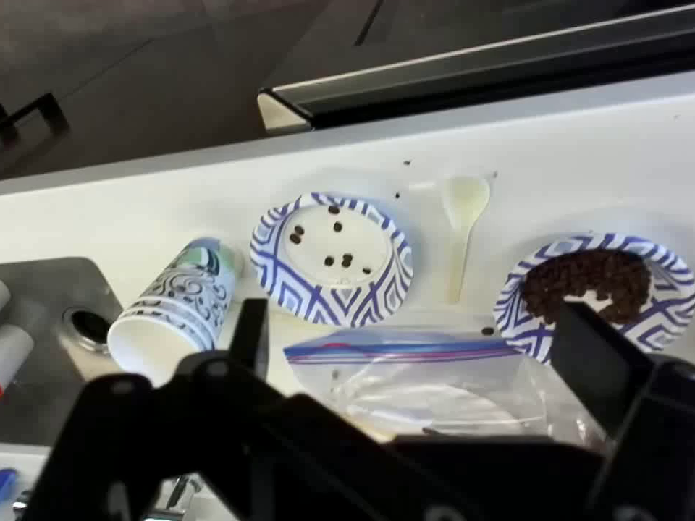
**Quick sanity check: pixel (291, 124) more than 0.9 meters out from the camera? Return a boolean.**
false

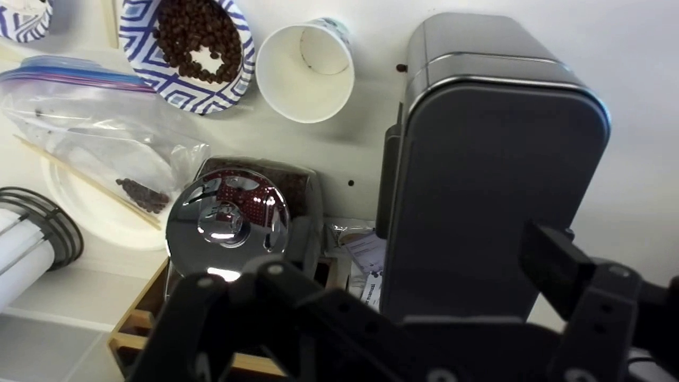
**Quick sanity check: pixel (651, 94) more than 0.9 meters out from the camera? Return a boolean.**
false

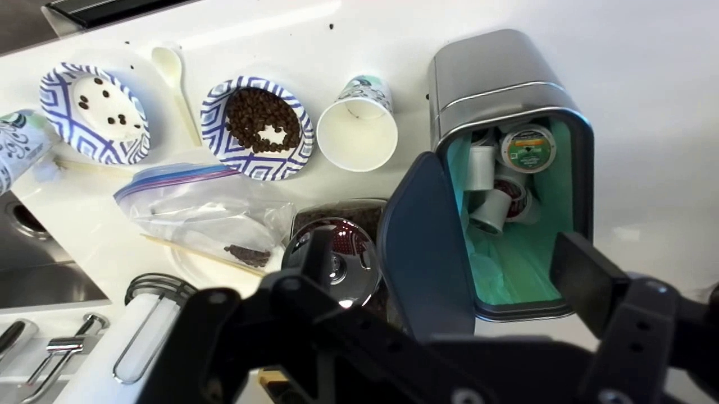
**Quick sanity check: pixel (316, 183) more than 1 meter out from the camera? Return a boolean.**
false

